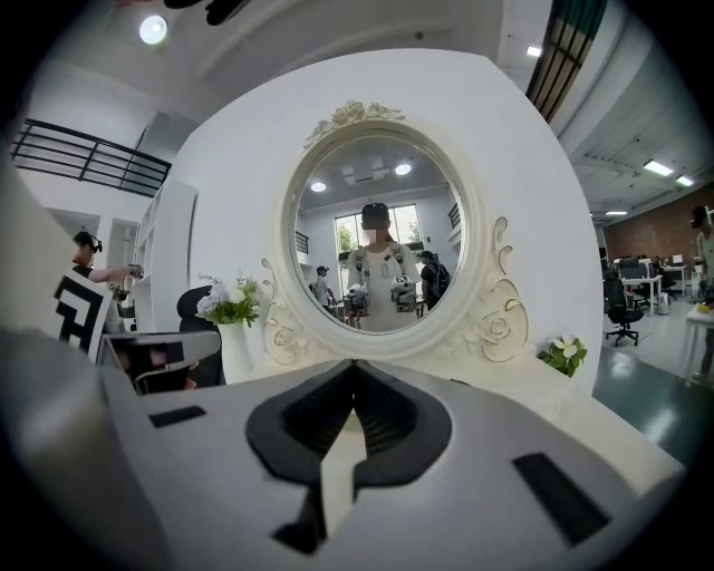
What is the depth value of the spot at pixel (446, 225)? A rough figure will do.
14 inches.

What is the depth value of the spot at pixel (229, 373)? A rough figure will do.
15 inches.

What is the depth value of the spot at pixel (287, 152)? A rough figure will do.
18 inches.

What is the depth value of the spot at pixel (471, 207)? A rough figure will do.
12 inches.

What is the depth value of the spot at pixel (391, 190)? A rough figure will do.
16 inches.

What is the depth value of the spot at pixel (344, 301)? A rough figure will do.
16 inches.

